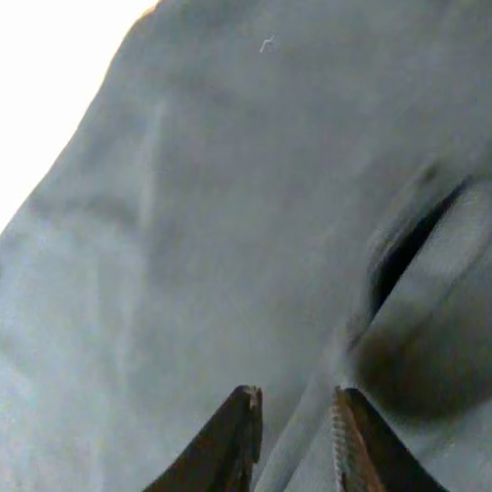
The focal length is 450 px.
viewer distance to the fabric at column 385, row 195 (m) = 0.126
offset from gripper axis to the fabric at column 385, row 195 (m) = right 0.025 and up 0.031
